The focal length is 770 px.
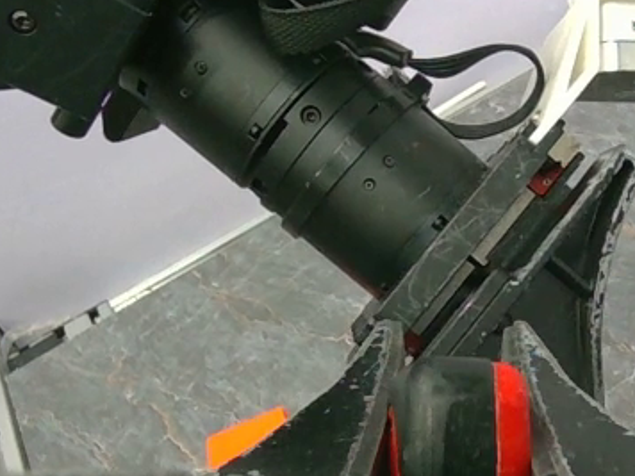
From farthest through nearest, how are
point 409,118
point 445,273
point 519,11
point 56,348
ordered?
1. point 519,11
2. point 56,348
3. point 409,118
4. point 445,273

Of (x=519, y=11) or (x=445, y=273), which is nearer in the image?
(x=445, y=273)

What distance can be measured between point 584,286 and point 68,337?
550mm

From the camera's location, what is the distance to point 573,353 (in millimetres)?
220

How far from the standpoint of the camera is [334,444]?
0.088 m

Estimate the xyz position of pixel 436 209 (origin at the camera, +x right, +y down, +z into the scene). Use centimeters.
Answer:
(3.5, -0.8, 22.4)

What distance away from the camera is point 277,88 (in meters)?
0.227

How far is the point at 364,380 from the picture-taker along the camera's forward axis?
0.115 m

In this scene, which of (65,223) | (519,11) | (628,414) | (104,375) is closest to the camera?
(628,414)

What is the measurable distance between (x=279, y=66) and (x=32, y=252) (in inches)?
20.73

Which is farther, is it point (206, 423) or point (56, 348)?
point (56, 348)

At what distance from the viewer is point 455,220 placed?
21.5 cm

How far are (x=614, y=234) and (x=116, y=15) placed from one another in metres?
0.145

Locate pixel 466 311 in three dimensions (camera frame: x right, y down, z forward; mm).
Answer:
(41, 20, 207)

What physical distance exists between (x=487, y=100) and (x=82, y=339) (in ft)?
1.330

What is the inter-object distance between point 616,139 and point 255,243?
0.314 m

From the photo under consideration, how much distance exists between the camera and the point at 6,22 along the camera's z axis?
0.676 ft

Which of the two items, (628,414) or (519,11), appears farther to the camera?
(519,11)

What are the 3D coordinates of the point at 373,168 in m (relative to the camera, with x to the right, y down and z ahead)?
(0.017, -0.020, 0.226)

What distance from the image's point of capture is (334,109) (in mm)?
227

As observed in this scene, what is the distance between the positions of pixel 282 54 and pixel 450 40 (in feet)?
1.913

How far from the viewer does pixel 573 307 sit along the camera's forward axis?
0.218 meters

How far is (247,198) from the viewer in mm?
761
